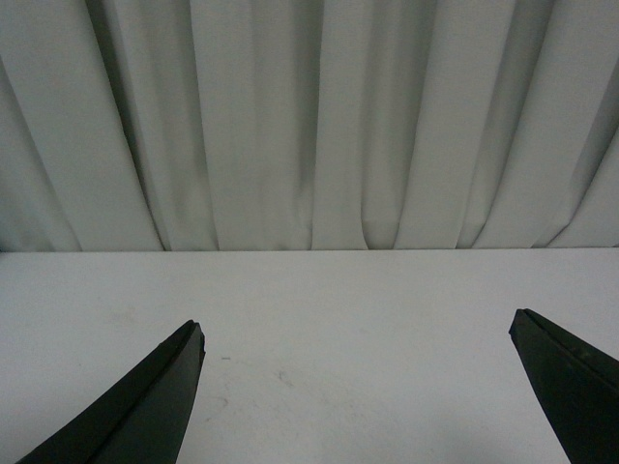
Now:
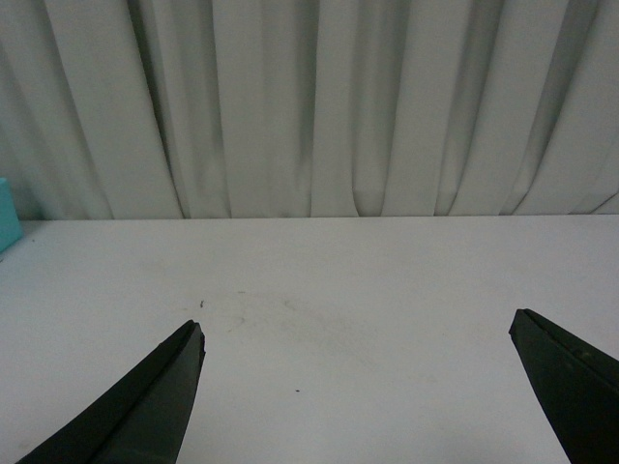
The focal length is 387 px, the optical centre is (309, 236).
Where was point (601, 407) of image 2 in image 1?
on the gripper
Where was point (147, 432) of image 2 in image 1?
on the gripper
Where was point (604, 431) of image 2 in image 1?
on the gripper
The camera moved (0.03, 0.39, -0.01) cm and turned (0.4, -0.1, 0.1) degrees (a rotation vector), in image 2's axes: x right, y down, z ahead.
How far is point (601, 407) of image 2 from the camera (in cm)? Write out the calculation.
Match in image 1: it moves with the camera, so can't triangulate
Estimated depth ≈ 7.2 cm
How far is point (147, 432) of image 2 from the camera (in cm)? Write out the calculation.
Match in image 1: it moves with the camera, so can't triangulate
Estimated depth ≈ 7.3 cm
